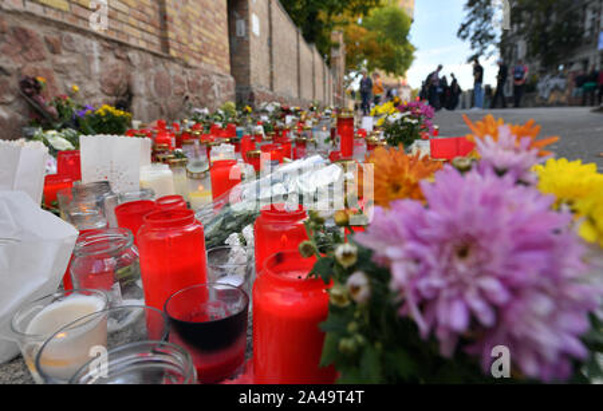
If you measured straight from the candle in red glass jar at 290,323 to the clear plastic flower wrap at 275,190 with a ruler, what would you get? No need to be exact.
31 cm
Before I do anything, I need to know how wide the candle in red glass jar at 290,323 is. No need to be exact.
6 cm
Identify the one closer to the camera: the clear plastic flower wrap at 275,190 or the candle in red glass jar at 290,323.
the candle in red glass jar
